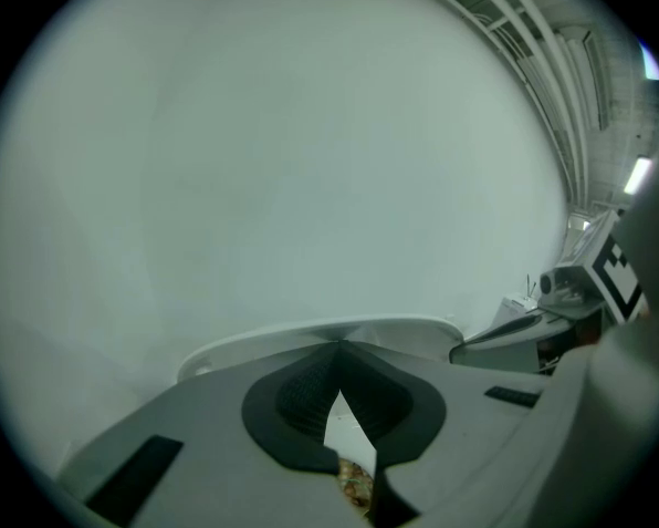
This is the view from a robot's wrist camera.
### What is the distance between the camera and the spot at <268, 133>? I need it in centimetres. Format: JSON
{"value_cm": 37.0}

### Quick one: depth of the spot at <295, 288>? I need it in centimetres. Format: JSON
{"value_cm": 54.3}

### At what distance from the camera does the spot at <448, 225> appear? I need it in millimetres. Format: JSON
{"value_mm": 604}

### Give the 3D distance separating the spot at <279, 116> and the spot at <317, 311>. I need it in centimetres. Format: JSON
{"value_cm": 62.9}

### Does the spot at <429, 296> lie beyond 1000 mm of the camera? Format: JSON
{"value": false}

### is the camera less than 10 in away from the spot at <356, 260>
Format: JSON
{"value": false}

